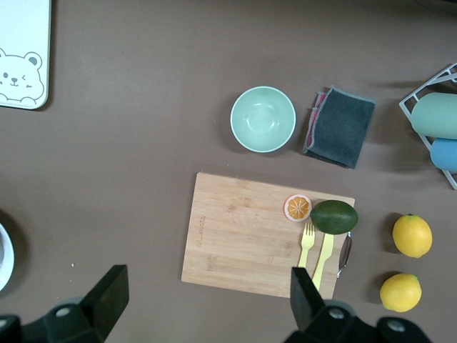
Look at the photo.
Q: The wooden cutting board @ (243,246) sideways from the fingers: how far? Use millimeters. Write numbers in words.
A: Forty-three millimetres right
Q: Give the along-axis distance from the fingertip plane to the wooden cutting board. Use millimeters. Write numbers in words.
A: Four hundred two millimetres
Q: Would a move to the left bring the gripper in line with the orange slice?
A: No
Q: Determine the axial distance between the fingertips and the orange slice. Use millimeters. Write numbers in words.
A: Three hundred ninety-five millimetres
